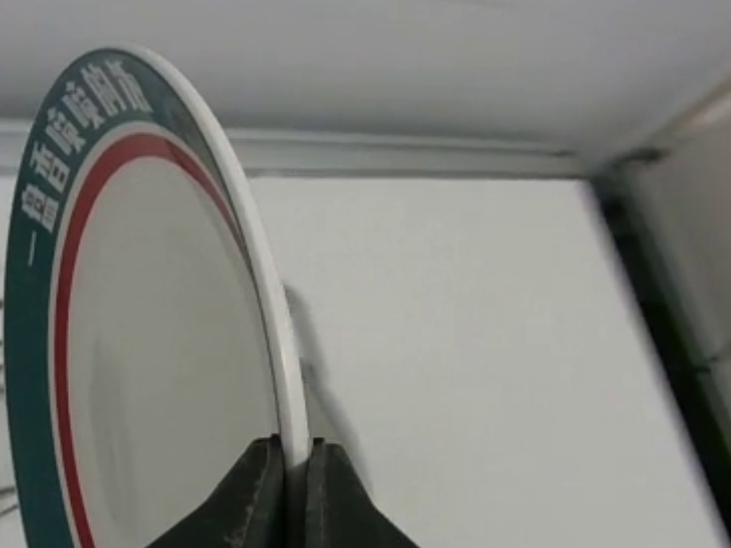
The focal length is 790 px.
Q: Q: distance between the surface at (x=545, y=123) and the green-rimmed plate at pixel (x=157, y=358)?
A: roughly 79.5cm
Q: Which is nearest the camera out of the surface at (x=145, y=245) and the surface at (x=545, y=123)?
A: The closer one is the surface at (x=145, y=245).
Q: how far away is the green-rimmed plate at pixel (x=157, y=358) from the camera in this shot
A: Its depth is about 19.5cm.
